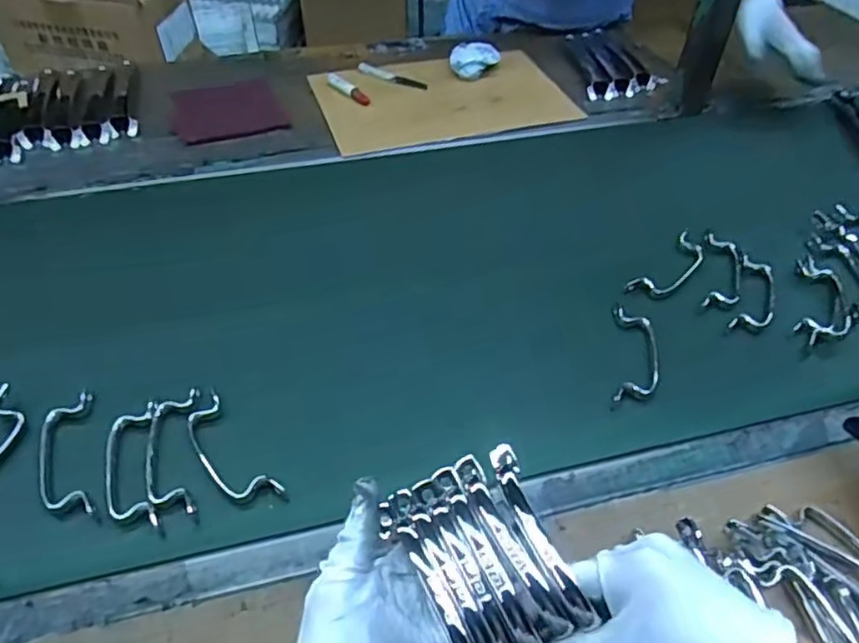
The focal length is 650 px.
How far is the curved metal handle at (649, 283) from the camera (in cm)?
71.1
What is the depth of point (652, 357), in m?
0.617
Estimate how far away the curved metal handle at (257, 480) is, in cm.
53.2
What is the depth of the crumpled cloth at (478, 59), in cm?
104.7
